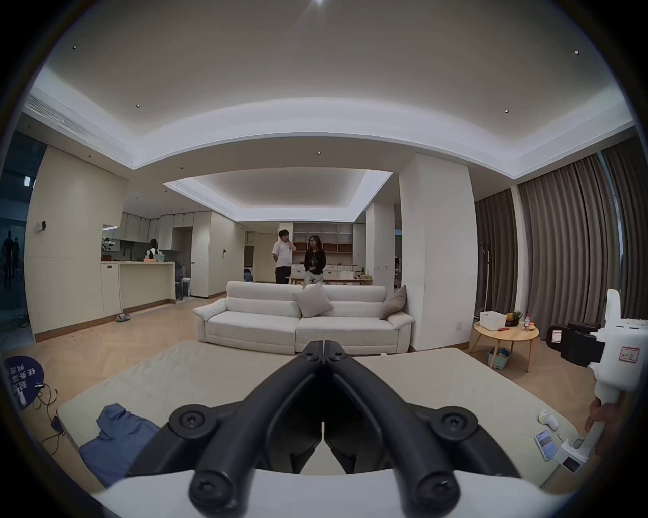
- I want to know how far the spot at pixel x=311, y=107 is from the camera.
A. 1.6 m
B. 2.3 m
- A.
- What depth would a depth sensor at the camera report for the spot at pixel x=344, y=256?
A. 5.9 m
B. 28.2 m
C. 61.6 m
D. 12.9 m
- A.
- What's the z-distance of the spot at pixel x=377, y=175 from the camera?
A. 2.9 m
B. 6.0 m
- A.
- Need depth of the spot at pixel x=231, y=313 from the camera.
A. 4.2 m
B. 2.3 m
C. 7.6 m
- B.
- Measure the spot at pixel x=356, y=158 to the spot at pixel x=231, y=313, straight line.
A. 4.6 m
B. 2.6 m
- B.
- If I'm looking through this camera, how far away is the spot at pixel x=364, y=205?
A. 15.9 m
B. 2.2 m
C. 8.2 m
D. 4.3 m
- D.
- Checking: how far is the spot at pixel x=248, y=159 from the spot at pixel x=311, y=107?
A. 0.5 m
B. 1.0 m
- B.
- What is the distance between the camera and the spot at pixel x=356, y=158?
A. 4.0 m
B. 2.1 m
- B.
